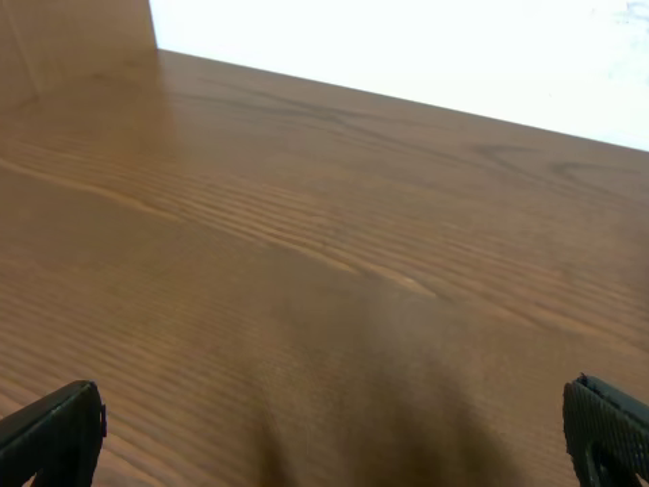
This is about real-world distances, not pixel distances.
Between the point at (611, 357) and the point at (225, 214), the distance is 31.5 cm.
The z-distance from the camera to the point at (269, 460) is 22.9 cm.
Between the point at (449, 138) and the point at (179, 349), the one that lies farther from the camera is the point at (449, 138).
